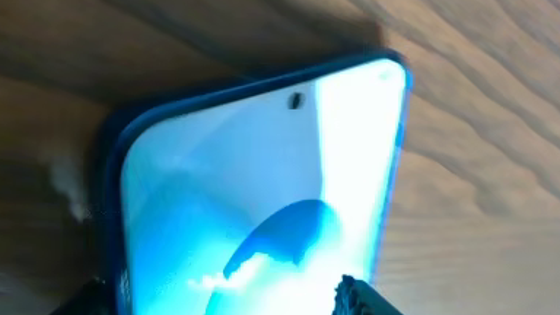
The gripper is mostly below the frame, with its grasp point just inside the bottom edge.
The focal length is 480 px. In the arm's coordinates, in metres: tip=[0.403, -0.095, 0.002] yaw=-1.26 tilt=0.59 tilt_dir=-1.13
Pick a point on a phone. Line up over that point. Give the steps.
Phone: pixel (247, 168)
Where the gripper would land: (217, 302)
Error right in the image ≈ 0.006 m
Error up in the image ≈ 0.029 m
Image right, in the arm's axes = (cos(yaw), sin(yaw)) = (cos(-1.26), sin(-1.26)) = (0.306, -0.952)
Image up, in the arm's axes = (-sin(yaw), cos(yaw)) = (0.952, 0.306)
Move = error right · image right + error up · image up = 0.006 · (0.306, -0.952) + 0.029 · (0.952, 0.306) = (0.029, 0.003) m
New position = tip + move = (0.403, -0.095) + (0.029, 0.003) = (0.432, -0.092) m
Distance to move = √(0.029² + 0.003²) = 0.029 m
Lined up already (within 0.02 m)? 0.029 ≥ 0.02, so no
